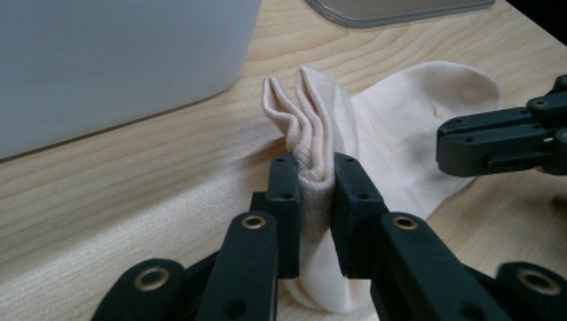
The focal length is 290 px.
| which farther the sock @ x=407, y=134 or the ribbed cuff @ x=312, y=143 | the sock |
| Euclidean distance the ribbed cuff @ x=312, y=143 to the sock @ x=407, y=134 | 4 inches |
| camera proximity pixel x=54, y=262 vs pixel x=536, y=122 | pixel x=54, y=262 |
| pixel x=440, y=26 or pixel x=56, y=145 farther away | pixel x=440, y=26 |
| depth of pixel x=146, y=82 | 5 inches |
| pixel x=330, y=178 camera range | 4 inches |
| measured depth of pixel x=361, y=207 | 3 inches |
